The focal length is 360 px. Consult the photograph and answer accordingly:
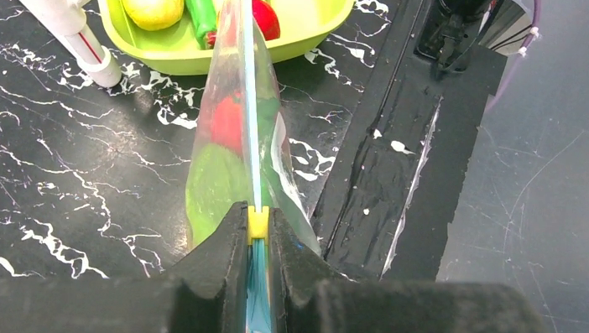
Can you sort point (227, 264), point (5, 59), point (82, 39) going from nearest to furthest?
point (227, 264), point (82, 39), point (5, 59)

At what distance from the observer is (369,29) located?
0.492 m

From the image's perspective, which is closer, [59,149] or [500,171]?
[59,149]

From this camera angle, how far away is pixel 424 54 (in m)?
0.486

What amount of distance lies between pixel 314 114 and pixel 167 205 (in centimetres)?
20.5

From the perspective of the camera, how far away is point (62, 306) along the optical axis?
0.097ft

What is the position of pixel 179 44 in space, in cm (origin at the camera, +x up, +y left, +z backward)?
(15.4, 14.5, -44.8)

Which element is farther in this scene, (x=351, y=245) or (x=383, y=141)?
(x=383, y=141)

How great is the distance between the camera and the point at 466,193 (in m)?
0.443

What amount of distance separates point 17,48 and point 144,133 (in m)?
0.205

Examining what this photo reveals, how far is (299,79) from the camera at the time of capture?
460 millimetres

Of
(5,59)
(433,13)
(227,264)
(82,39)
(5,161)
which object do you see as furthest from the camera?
(433,13)

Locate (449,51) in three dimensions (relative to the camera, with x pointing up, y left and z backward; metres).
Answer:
(0.147, -0.196, -0.479)

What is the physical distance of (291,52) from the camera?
427 mm

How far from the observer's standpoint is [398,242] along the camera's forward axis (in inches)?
16.40

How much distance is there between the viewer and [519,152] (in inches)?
18.34

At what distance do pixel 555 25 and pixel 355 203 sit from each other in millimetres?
385

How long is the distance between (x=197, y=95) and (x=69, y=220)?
204mm

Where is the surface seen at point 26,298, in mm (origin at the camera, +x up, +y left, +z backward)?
(-12, 24, -30)

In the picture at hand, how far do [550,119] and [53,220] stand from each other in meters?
0.611

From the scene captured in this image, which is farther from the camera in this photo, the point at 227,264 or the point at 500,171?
the point at 500,171

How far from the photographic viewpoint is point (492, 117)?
47.5cm

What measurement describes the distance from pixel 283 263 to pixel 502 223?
1.415 ft
